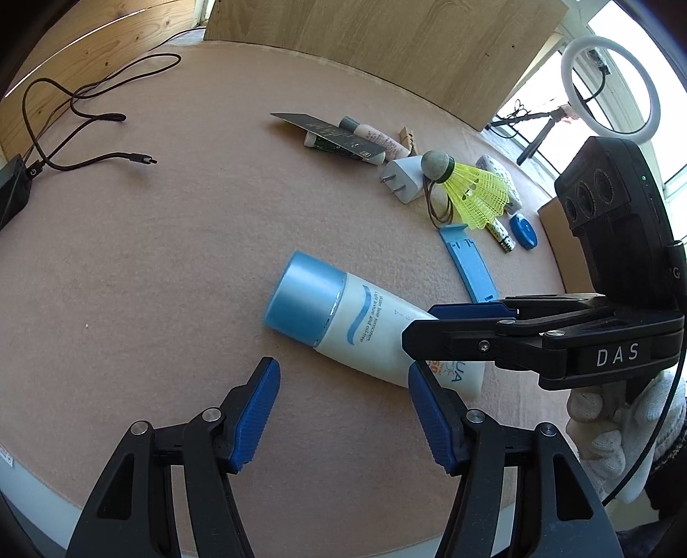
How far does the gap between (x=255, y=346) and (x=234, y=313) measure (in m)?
0.021

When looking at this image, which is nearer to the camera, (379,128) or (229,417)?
(229,417)

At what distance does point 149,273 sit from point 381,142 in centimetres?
21.3

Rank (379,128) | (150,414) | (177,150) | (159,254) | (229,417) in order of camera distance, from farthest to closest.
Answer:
(379,128) > (177,150) > (159,254) > (150,414) > (229,417)

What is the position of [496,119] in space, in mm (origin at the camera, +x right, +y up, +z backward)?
(358, 410, -449)

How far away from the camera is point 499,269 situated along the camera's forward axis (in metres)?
0.234

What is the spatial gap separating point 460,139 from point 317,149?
0.885ft

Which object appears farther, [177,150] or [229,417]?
[177,150]

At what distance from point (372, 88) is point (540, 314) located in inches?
14.51

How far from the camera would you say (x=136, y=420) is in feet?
0.296

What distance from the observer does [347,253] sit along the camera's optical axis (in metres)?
0.171

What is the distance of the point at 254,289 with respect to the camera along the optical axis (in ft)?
0.460

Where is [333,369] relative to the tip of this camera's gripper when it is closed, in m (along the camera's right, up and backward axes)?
(-0.006, -0.007, -0.009)

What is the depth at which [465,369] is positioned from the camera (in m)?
0.141

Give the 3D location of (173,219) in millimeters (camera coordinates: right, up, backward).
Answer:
(-106, 46, -135)

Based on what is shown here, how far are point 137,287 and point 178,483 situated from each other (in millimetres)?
107

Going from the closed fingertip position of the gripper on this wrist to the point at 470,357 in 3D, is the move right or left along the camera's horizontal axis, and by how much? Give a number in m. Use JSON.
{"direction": "right", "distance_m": 0.053}

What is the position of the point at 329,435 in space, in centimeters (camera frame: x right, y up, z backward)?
(-0.8, -7.6, -12.5)

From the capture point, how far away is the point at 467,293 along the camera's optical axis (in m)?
0.202

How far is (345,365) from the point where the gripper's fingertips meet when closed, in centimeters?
1.4

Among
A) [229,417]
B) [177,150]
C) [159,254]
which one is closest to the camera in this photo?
[229,417]

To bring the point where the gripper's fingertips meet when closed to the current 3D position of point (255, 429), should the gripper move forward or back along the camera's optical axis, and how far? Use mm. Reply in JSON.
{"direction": "back", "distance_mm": 49}

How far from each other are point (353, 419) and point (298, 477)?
45mm

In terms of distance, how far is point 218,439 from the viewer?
6.7 cm

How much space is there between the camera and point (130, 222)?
0.400 feet

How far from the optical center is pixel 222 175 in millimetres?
158

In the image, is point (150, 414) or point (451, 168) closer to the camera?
point (150, 414)
